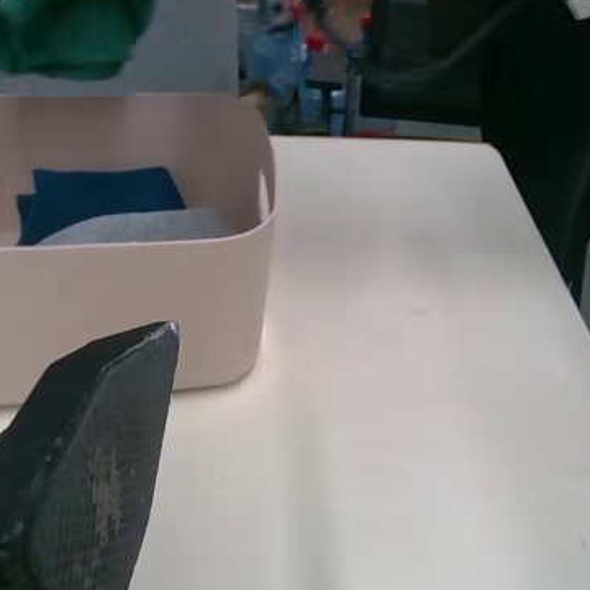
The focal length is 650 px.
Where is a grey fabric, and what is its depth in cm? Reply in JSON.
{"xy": [187, 223], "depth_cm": 40.5}
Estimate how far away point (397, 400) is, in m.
0.338
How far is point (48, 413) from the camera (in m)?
0.067
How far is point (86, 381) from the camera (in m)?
0.072
